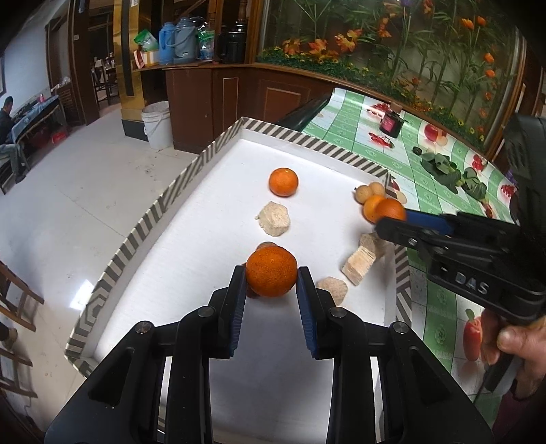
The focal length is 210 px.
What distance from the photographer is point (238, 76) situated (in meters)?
1.121

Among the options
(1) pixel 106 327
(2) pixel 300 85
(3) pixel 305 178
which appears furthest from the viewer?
(2) pixel 300 85

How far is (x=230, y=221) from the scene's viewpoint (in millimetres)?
199

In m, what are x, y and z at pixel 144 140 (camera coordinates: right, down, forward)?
(-1.242, -0.813, 1.683)

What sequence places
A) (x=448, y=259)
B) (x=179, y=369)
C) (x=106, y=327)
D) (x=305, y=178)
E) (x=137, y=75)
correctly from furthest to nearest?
(x=137, y=75) → (x=305, y=178) → (x=106, y=327) → (x=448, y=259) → (x=179, y=369)

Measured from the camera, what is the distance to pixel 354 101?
1.749ft

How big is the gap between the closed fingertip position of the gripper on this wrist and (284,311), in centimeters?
4.3

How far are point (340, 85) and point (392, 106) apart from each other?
2.610ft

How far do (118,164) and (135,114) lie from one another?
1.714ft

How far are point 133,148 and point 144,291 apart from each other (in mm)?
2036

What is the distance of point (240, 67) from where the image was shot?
106.9 cm

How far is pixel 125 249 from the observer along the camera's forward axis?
0.408 ft

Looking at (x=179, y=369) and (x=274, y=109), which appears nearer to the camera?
(x=179, y=369)

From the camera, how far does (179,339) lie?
0.060 metres

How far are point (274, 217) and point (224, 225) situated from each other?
0.156 ft

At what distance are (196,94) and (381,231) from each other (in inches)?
58.10

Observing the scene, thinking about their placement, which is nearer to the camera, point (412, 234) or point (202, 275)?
point (412, 234)

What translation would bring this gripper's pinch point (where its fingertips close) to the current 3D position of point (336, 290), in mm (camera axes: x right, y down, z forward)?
(52, 18, 23)

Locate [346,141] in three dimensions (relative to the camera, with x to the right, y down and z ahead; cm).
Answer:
(15.1, -16.2, 37.7)

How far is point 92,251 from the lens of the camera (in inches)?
35.90

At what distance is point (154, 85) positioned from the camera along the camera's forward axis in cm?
136.3

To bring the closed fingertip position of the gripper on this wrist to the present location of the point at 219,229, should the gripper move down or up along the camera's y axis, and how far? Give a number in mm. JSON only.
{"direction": "up", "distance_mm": 29}

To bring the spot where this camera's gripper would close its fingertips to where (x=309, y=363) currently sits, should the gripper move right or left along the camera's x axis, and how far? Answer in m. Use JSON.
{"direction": "right", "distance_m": 0.029}

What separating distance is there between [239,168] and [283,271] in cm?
17.0

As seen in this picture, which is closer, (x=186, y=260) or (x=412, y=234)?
(x=412, y=234)

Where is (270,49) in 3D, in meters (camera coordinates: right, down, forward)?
(-0.003, -1.137, 1.033)

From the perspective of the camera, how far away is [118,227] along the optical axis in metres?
1.051
